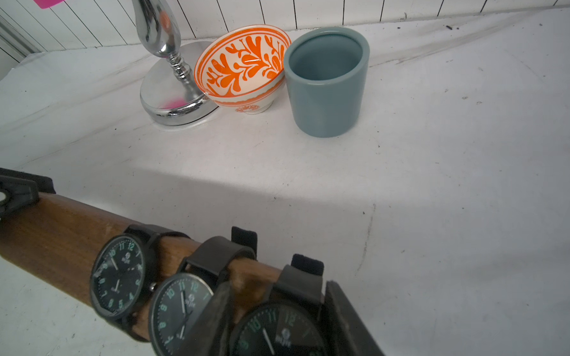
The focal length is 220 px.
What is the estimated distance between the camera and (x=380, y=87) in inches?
10.31

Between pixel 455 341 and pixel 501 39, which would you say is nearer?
pixel 455 341

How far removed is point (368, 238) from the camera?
0.617 ft

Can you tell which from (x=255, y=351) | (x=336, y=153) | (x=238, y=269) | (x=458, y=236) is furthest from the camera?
(x=336, y=153)

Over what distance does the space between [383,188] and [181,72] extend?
0.296 m

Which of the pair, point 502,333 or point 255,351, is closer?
point 255,351

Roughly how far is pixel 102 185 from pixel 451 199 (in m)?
0.389

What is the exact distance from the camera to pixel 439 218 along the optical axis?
0.610 feet

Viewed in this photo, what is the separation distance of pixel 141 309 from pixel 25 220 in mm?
129

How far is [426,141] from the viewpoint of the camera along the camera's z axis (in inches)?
8.65

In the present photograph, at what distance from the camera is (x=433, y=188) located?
198 mm

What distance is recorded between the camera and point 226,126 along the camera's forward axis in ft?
0.911

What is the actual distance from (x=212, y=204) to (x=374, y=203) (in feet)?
0.533

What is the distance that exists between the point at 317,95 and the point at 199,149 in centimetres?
16.3

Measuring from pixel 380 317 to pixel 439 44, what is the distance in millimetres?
306

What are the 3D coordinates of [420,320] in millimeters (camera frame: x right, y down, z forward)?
(96, 94, 158)

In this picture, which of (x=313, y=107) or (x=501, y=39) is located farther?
(x=501, y=39)

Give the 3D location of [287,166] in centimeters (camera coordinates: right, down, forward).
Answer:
(0.2, -1.1, 23.5)

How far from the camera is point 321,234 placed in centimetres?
19.6

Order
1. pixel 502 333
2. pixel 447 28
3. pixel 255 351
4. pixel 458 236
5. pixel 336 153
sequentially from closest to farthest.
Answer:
pixel 255 351, pixel 502 333, pixel 458 236, pixel 336 153, pixel 447 28

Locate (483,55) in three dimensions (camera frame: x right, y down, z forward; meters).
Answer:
(0.231, -0.133, 0.257)

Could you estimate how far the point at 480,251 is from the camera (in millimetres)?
171

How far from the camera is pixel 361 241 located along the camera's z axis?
188mm
